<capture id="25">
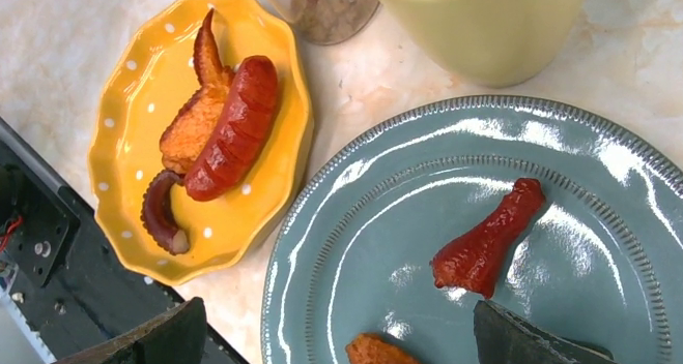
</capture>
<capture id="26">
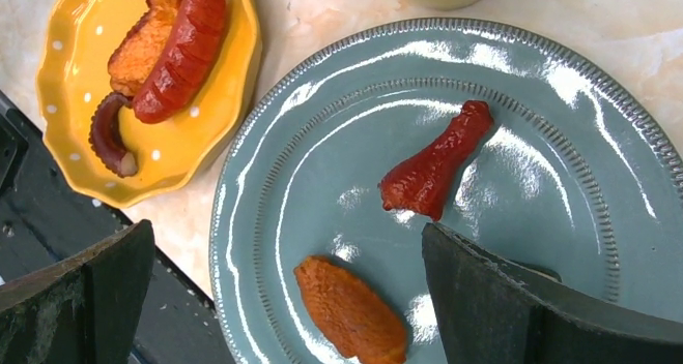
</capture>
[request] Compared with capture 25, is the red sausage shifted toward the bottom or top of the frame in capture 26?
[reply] Top
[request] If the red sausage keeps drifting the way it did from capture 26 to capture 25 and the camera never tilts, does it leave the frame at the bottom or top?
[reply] Bottom
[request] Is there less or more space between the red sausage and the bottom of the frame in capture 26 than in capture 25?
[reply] More
